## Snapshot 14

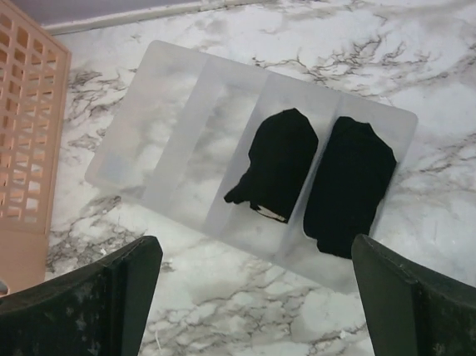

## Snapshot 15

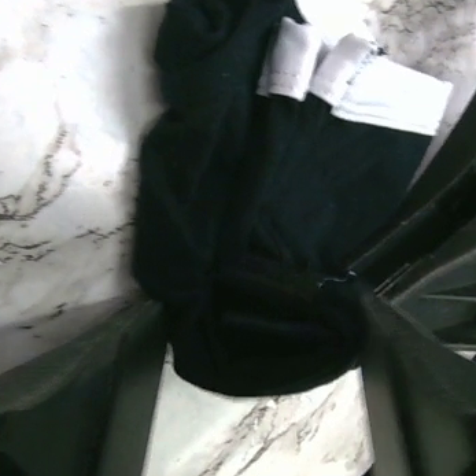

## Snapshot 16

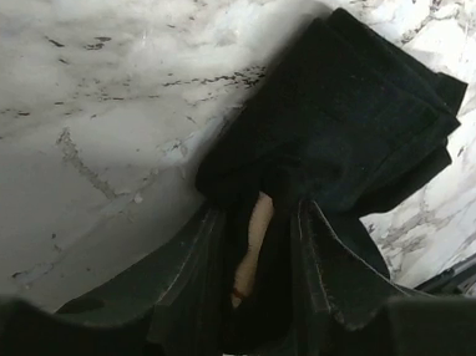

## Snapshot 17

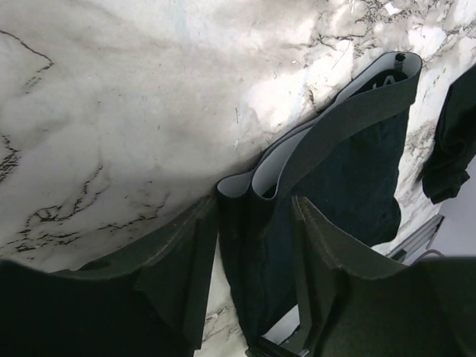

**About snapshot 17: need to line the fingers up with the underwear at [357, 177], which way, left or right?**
Right

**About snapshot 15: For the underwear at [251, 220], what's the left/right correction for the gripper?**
Left: 0.002 m

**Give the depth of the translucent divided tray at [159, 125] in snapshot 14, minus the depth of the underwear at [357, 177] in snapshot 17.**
0.153 m

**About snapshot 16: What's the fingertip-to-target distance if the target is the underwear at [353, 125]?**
0.039 m

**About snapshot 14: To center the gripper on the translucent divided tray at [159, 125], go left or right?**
Left

